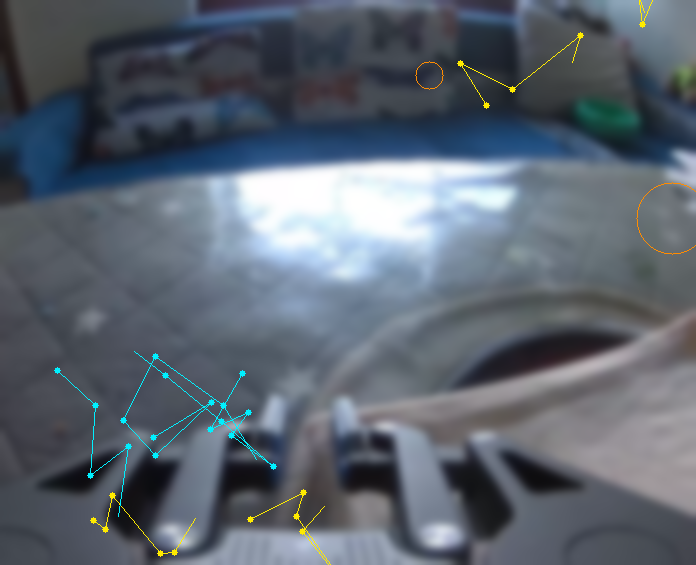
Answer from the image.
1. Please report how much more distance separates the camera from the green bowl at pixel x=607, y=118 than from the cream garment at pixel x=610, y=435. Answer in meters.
1.163
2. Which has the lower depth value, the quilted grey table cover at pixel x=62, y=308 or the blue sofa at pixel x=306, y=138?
quilted grey table cover
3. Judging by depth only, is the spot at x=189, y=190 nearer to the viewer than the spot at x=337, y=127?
Yes.
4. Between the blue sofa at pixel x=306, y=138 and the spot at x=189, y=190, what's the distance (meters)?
1.025
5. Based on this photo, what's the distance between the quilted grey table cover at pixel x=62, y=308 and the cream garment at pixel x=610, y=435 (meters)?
0.319
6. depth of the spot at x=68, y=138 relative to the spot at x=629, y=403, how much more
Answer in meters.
0.963
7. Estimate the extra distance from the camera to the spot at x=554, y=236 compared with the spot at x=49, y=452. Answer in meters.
0.149
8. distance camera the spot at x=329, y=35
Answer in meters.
1.421
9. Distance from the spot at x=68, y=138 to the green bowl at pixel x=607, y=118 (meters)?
1.800
